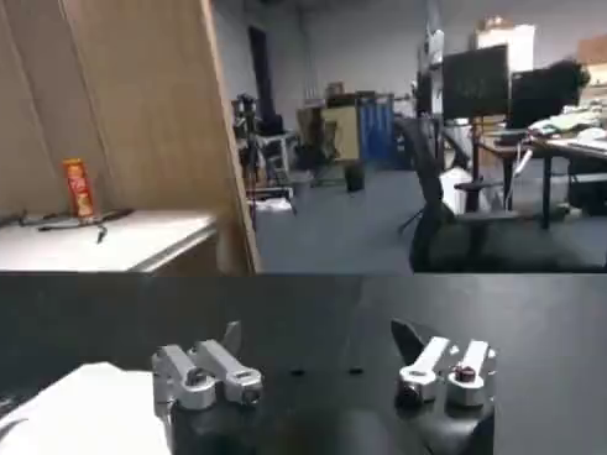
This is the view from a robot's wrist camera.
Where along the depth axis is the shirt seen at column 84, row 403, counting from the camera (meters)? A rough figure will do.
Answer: ~0.38 meters
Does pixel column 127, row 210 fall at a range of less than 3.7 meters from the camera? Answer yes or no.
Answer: yes
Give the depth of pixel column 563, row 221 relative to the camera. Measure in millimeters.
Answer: ~3131 millimeters
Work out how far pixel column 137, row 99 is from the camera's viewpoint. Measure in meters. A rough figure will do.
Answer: ~1.53 meters
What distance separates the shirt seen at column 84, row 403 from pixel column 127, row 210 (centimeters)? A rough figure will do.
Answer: ~122 centimeters
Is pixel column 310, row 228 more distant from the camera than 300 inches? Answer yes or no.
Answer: no
